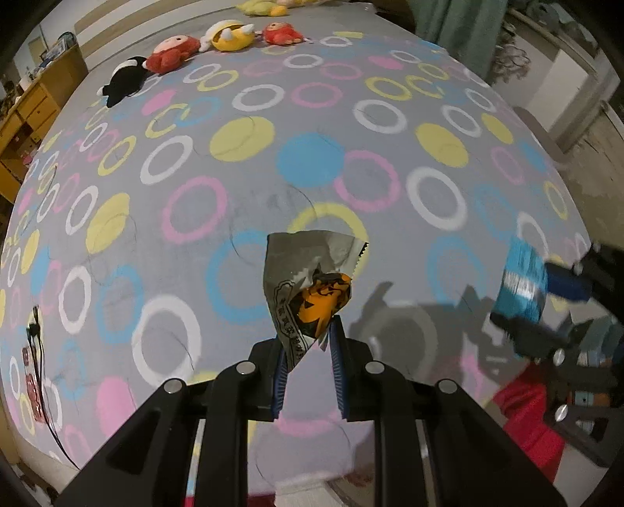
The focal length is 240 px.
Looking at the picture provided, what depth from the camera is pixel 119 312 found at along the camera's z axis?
9.45 inches

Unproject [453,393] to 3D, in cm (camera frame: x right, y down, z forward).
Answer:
(4.8, 4.4, 6.1)

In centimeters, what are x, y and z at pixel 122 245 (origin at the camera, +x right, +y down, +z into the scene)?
(-27.3, -2.5, 27.1)

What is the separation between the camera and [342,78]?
0.414 m

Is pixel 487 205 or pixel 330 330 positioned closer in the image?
pixel 330 330

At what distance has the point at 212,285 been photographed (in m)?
0.258

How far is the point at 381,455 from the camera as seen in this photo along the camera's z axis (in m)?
0.046

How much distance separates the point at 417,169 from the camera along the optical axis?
0.326 m

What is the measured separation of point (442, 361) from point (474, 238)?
181 millimetres

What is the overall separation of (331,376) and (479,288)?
0.226 metres

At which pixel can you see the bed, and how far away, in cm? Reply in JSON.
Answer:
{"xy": [233, 203], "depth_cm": 29.5}

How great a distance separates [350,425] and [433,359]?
11.9 centimetres

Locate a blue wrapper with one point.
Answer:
(523, 281)

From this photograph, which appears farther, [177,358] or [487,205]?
[487,205]

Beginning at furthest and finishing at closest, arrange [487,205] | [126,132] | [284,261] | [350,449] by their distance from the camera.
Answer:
[126,132] → [487,205] → [350,449] → [284,261]

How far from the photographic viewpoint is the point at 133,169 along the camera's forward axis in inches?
12.60

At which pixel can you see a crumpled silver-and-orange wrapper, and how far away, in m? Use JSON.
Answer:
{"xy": [309, 288], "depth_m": 0.110}

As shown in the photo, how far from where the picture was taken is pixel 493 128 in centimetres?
39.0

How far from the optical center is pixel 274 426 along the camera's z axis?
0.680ft

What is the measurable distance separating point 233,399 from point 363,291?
0.701 ft
